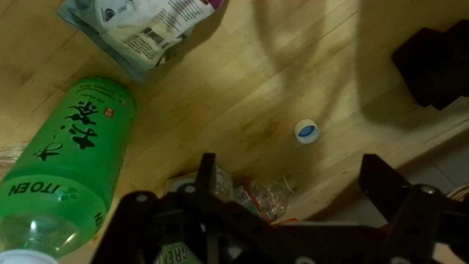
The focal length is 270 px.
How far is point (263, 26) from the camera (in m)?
0.275
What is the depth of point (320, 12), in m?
0.277
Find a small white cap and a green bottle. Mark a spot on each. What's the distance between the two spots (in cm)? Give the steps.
Small white cap: at (306, 130), depth ≈ 36.2 cm
Green bottle: at (57, 186), depth ≈ 15.7 cm
Gap across the image ≈ 20.2 cm
Depth gap = 36.2 - 15.7 = 20.5 cm
Distance = sqrt(gap across the image^2 + depth gap^2) = sqrt(20.2^2 + 20.5^2) = 28.8 cm
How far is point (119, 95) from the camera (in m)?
0.261
